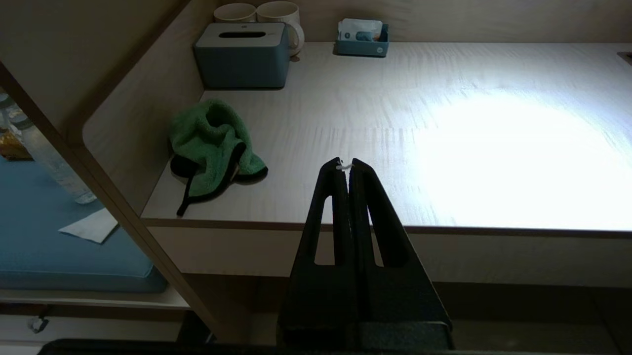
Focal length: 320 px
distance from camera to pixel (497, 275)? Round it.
Pixel (497, 275) sits about 50 centimetres away.
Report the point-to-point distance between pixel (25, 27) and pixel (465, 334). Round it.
Close to 117 centimetres.
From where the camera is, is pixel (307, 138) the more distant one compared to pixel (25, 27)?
yes
